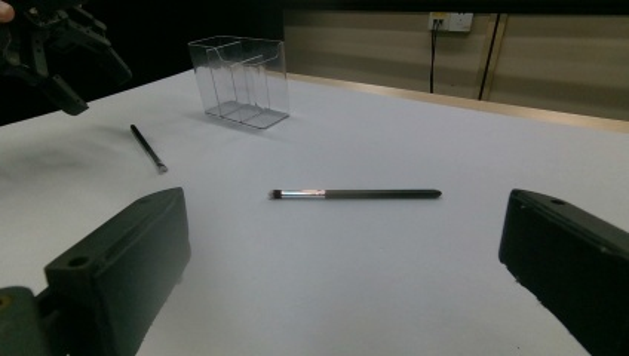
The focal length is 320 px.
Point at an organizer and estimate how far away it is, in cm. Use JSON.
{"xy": [248, 55], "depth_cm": 44.0}
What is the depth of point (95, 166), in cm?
36.7
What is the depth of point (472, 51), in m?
1.364
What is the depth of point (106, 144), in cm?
41.5
